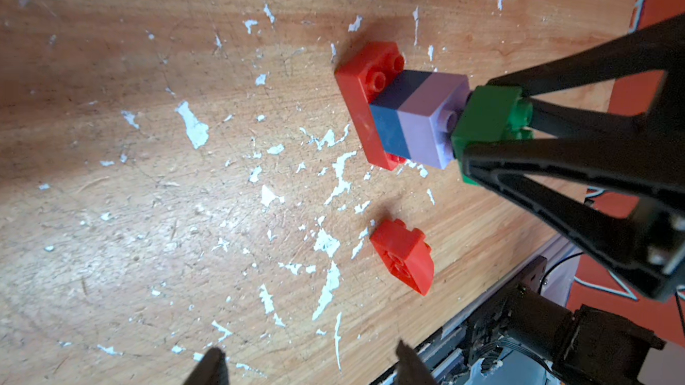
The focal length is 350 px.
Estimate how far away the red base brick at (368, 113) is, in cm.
19.2
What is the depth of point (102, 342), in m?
0.149
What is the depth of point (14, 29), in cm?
10.8
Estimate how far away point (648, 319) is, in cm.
60.5
